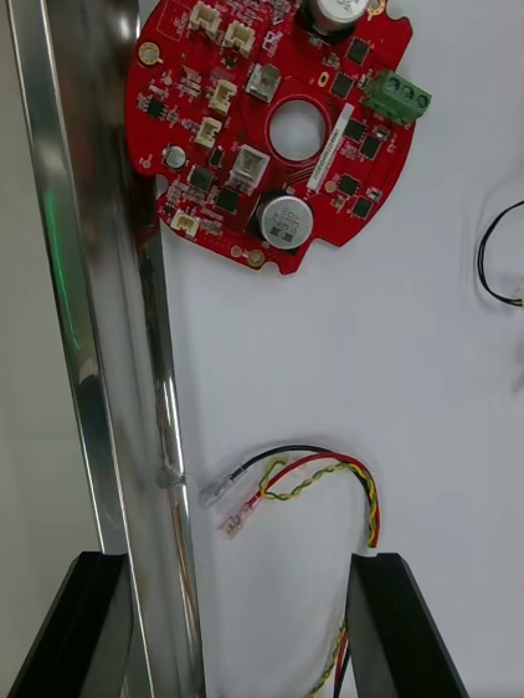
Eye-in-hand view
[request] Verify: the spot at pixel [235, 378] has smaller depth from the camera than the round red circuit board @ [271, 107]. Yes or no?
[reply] no
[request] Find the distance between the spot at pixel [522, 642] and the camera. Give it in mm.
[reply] approx. 217 millimeters
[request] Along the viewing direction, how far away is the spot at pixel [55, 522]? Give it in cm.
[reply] approx. 20.2 centimeters
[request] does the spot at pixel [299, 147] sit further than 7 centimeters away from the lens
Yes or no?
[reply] yes
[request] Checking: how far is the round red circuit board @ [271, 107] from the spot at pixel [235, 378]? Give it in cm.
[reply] approx. 9.2 centimeters
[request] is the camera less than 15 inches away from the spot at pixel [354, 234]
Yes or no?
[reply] yes
